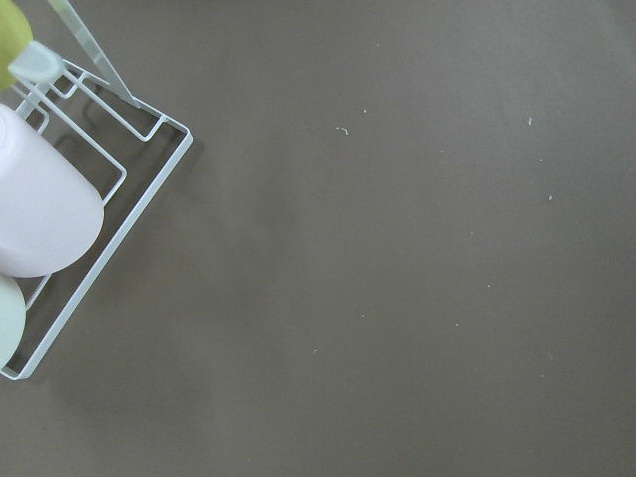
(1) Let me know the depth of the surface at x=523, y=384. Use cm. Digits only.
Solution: 36.1
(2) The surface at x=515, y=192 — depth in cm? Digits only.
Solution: 39.6
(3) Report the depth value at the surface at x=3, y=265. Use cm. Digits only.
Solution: 25.5
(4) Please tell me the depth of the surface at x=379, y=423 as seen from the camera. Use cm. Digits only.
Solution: 34.8
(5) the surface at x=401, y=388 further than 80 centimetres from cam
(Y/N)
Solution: N
